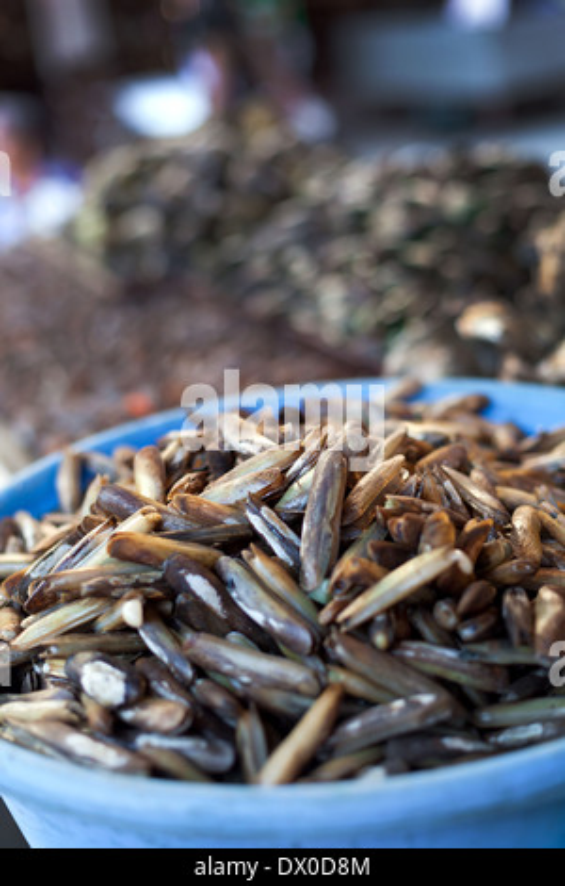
Depth of the razor clam near 322,521 from the viewer? Answer: 20.7 inches.
